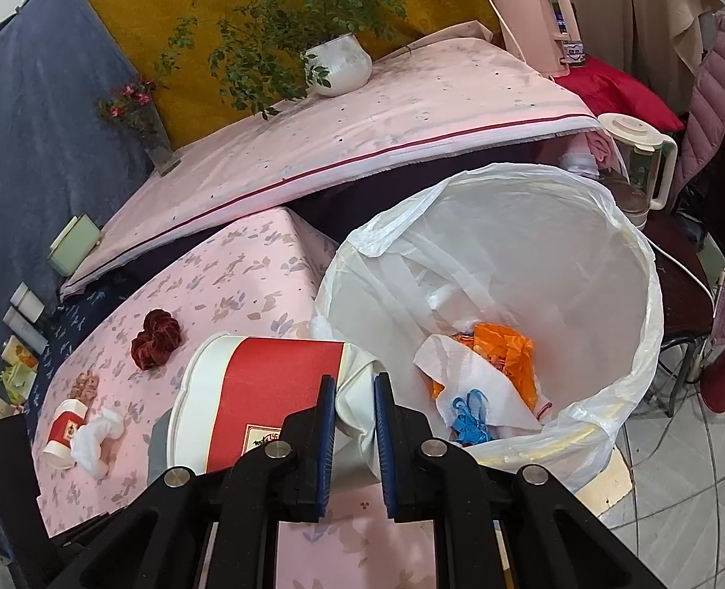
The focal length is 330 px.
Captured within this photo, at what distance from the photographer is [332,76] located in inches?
24.60

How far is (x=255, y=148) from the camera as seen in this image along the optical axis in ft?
1.98

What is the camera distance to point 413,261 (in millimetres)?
317

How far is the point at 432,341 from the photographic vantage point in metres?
0.37

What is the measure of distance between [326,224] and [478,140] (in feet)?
1.19

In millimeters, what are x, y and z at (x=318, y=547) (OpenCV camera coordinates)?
(-24, 140, 143)

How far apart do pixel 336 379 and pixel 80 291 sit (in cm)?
106.3

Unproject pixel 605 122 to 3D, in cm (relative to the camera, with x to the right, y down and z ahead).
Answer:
(44.1, -31.5, 41.7)

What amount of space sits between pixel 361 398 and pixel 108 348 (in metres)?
0.47

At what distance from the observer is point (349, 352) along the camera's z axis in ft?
0.44

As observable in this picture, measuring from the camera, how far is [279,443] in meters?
0.08

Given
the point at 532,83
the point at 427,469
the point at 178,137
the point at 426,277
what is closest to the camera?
the point at 427,469

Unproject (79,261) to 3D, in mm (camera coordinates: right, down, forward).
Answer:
(-878, -113, 745)

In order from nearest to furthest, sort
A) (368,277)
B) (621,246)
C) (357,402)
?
1. (357,402)
2. (621,246)
3. (368,277)

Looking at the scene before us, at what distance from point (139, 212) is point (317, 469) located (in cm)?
96.9

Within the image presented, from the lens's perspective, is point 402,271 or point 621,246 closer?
point 621,246

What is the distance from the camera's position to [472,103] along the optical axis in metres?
0.38

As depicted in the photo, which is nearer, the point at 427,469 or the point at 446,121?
the point at 427,469

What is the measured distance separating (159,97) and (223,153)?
2.008 feet

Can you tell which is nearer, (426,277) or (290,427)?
(290,427)

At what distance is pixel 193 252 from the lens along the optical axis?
18.33 inches

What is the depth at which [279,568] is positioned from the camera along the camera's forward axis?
140mm

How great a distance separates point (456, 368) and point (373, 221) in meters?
0.20
